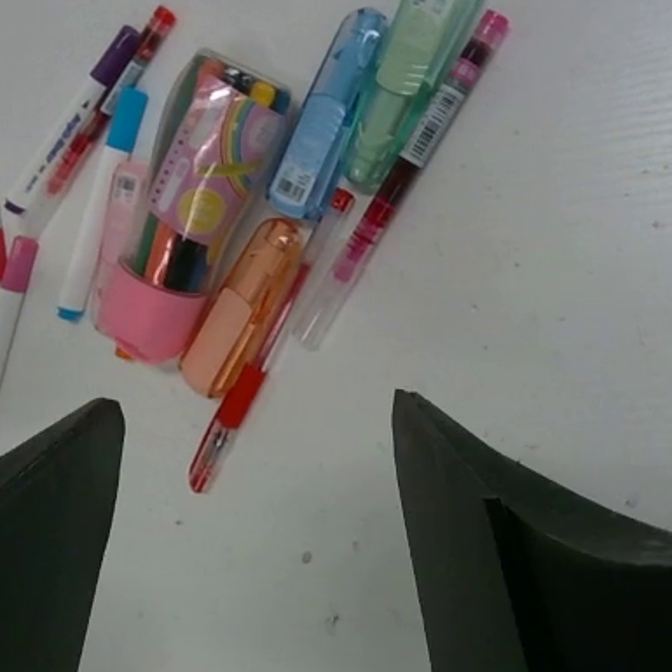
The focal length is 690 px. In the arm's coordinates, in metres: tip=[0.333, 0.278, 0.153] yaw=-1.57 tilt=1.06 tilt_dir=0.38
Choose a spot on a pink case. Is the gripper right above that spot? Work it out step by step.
Pink case: at (150, 320)
Where the gripper would land: (457, 390)
Gap right in the image: about -0.116 m
Gap up in the image: about 0.030 m
Image right, in the arm's axes = (cos(yaw), sin(yaw)) = (cos(-1.57), sin(-1.57)) = (0.001, -1.000)
Image up, in the arm's axes = (-sin(yaw), cos(yaw)) = (1.000, 0.001)
Move = gap right * image right + gap up * image up = -0.116 * (0.001, -1.000) + 0.030 * (1.000, 0.001) = (0.030, 0.116) m
New position = tip + move = (0.333, 0.278) + (0.030, 0.116) = (0.363, 0.394) m
Distance to move = sqrt(0.030^2 + 0.116^2) = 0.120 m
Lined up (within 0.02 m)? 0.120 >= 0.02, so no
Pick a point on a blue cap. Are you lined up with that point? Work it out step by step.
Blue cap: at (131, 102)
Where the gripper would land: (457, 390)
Gap right in the image: about -0.150 m
Gap up in the image: about 0.139 m
Image right, in the arm's axes = (cos(yaw), sin(yaw)) = (cos(-1.57), sin(-1.57)) = (0.001, -1.000)
Image up, in the arm's axes = (-sin(yaw), cos(yaw)) = (1.000, 0.001)
Move = gap right * image right + gap up * image up = -0.150 * (0.001, -1.000) + 0.139 * (1.000, 0.001) = (0.139, 0.150) m
New position = tip + move = (0.333, 0.278) + (0.139, 0.150) = (0.472, 0.428) m
Distance to move = sqrt(0.139^2 + 0.150^2) = 0.205 m
Lined up (within 0.02 m)? 0.205 >= 0.02, so no
